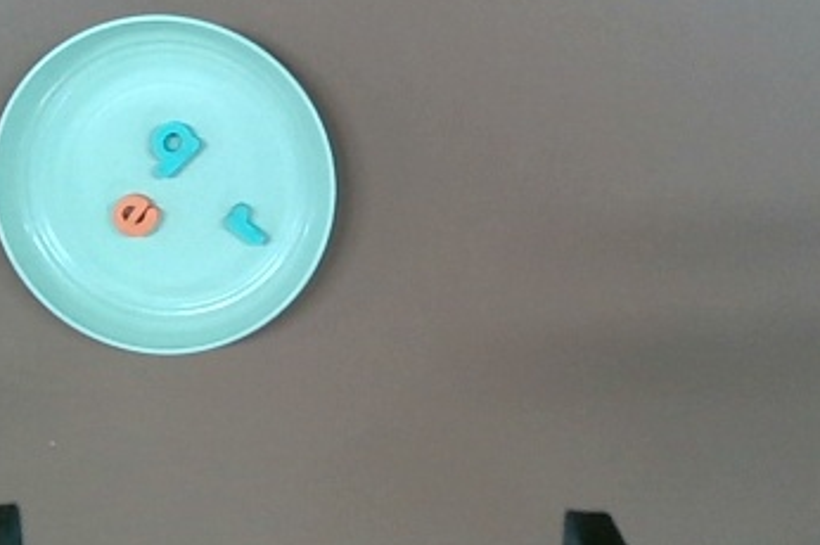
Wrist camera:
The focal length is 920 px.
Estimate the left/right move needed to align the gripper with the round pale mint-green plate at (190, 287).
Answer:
8.9 cm to the left
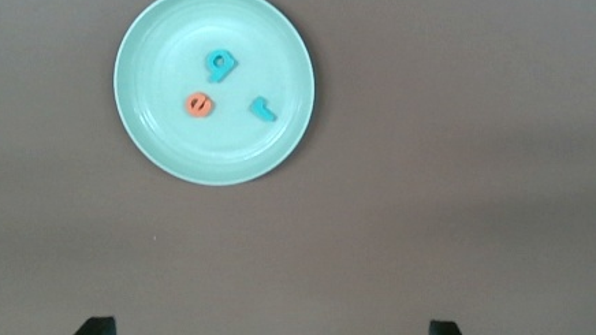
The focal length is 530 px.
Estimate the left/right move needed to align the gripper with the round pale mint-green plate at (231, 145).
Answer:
7.0 cm to the left
